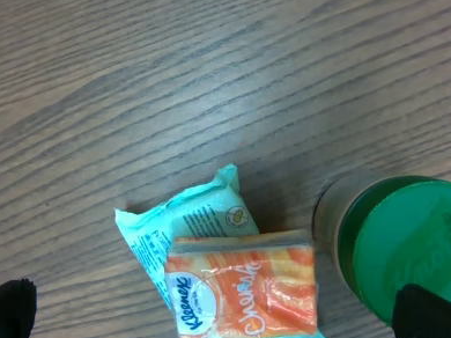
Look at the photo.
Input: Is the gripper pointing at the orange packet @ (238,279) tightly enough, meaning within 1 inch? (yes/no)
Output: no
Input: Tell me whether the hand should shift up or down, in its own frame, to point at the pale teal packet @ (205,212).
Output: down
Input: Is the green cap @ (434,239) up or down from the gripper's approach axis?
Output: down
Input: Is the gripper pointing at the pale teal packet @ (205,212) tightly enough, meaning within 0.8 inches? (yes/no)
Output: no
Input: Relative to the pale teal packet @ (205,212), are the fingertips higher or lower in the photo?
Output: lower
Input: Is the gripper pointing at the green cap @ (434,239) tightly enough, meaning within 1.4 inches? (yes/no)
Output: no
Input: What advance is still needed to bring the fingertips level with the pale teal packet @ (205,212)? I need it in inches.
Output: 4.2 inches
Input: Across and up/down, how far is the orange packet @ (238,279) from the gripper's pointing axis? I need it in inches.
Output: 0.4 inches to the right; 2.3 inches down
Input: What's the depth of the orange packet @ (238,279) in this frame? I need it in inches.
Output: 7.4 inches
